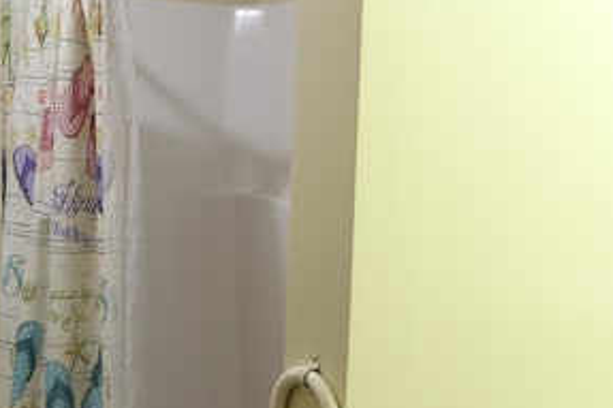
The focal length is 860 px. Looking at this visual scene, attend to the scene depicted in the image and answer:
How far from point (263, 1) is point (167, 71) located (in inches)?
17.1

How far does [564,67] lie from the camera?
1.20 m

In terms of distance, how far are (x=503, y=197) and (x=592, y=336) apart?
0.95ft

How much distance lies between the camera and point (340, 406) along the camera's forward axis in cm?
99

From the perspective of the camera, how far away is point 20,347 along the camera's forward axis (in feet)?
6.75

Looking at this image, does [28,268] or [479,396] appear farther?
[28,268]

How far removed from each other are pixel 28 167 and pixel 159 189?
0.60 metres

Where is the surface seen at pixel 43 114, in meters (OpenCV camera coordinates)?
(-0.63, -0.22, 2.05)

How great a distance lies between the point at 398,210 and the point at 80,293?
3.99ft

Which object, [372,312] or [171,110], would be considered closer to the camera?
[372,312]

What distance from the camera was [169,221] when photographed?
266 centimetres

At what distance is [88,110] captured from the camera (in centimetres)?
202

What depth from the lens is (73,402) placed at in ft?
6.58

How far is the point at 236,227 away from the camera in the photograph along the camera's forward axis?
9.03 feet

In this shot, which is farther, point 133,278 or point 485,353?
point 133,278

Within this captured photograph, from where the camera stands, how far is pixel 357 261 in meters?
0.98

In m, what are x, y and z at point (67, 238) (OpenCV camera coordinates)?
(-0.57, 0.08, 2.01)

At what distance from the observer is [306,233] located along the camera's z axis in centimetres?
104

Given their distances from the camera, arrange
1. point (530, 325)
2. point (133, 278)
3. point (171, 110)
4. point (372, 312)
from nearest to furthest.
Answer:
point (372, 312), point (530, 325), point (133, 278), point (171, 110)

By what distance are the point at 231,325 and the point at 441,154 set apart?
1.80m

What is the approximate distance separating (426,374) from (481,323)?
0.37 feet

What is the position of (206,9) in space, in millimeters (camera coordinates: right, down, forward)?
(-315, -596, 2723)

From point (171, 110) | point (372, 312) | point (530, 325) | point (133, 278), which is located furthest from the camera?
point (171, 110)
